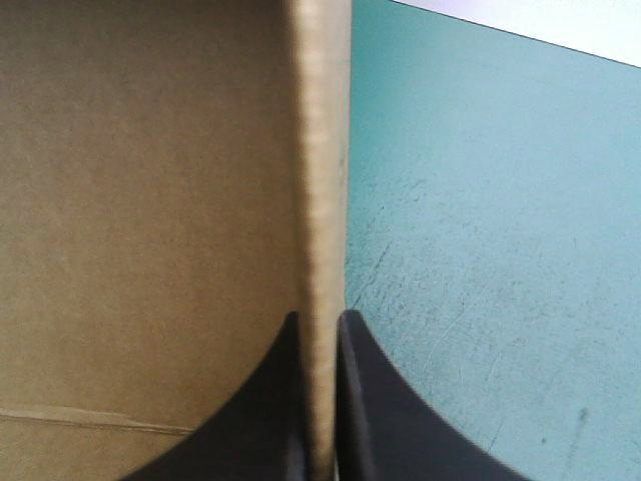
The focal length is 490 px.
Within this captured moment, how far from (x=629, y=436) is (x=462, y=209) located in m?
0.218

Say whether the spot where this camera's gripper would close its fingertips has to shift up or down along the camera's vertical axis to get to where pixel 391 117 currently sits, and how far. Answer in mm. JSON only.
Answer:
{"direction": "up", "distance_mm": 135}

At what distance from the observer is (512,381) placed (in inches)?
15.69

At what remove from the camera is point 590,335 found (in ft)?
1.340

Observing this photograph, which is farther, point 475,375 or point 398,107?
point 398,107

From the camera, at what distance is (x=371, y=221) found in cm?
46.5

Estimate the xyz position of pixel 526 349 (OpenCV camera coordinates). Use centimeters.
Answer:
(16.9, 10.8, 40.8)

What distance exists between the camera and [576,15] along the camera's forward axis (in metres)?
0.535

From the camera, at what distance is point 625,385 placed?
39.1 cm

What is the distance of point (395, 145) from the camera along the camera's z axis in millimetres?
499

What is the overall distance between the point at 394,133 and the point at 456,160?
0.068m

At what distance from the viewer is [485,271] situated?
1.436 ft

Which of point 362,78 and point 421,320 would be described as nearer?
point 421,320

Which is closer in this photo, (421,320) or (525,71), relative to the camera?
(421,320)

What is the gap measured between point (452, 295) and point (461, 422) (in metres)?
0.102

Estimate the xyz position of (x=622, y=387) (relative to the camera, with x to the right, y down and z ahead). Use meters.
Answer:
(0.237, 0.133, 0.390)

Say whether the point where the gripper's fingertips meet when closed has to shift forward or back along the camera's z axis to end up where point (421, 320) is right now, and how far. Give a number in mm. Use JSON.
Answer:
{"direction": "forward", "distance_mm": 301}

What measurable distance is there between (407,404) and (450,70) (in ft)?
1.666

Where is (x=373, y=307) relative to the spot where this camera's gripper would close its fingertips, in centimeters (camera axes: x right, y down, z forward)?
(4.6, 4.6, 30.9)

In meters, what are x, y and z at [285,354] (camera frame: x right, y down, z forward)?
(-0.006, 0.027, 0.096)

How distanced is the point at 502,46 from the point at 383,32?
5.14 inches

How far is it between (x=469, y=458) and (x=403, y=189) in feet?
1.380

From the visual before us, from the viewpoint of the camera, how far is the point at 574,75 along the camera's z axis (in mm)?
520

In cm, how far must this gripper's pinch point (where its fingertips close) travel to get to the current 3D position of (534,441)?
33.4

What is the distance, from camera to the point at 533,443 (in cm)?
37.9
